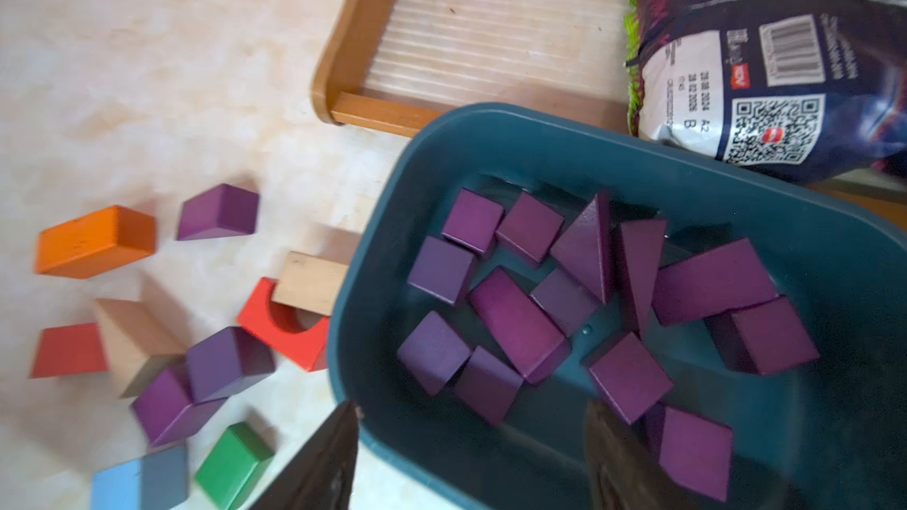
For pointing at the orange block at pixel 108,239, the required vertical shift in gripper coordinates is down.
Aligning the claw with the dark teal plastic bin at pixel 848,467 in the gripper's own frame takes 16.5 cm to the right and 7.1 cm down.
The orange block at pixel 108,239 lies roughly 28.0 cm from the fingertips.
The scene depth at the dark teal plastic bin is 15.4 cm.
